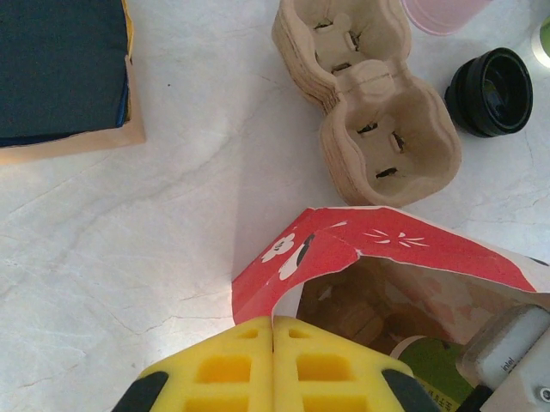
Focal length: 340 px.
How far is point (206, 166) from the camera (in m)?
0.339
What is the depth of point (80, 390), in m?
0.302
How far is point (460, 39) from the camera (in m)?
0.400
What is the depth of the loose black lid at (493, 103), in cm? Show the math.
True size ≈ 8.7 cm
Edges: (473, 59), (508, 134)
Size in the image = √((508 − 473)² + (134 − 59)²) = 83 px
Distance from the camera = focal length × true size / size in the image = 340 × 8.7 / 83 = 35.6 cm
